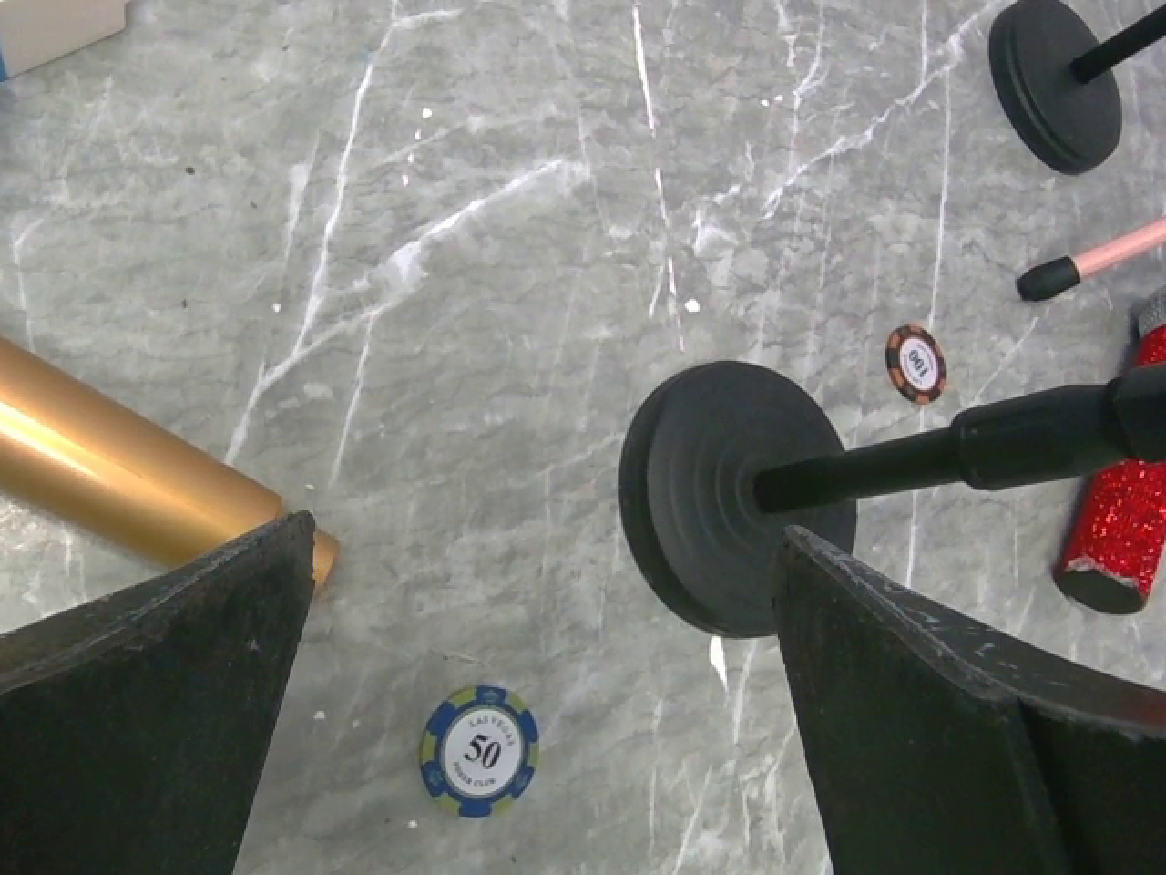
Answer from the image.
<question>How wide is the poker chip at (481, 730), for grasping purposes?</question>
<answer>Approximately 3.9 centimetres</answer>
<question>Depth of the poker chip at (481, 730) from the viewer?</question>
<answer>Approximately 25.1 centimetres</answer>
